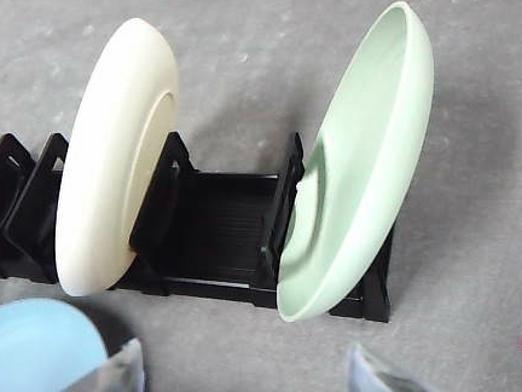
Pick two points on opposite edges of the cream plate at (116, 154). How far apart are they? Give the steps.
True size ~ 18.0 cm
Opposite edges: (73, 294), (153, 26)
Size in the image = sqrt((153 - 73)**2 + (294 - 26)**2) = 280 px
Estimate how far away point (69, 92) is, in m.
0.620
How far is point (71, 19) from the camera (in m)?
0.694
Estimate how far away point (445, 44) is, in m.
0.491
